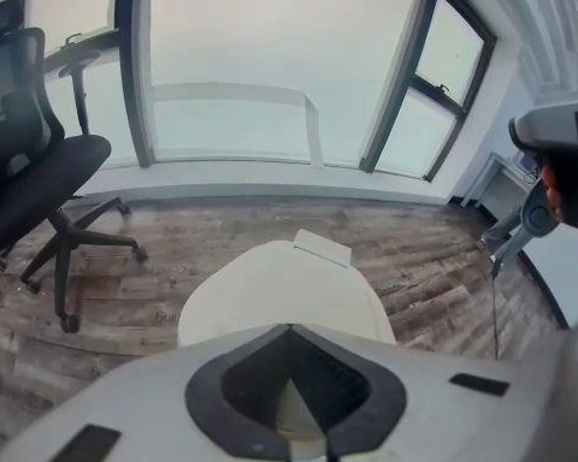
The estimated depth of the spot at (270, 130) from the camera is 116 cm.
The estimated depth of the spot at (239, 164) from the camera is 118 cm.
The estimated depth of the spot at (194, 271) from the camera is 67 cm.
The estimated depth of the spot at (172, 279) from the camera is 62 cm.
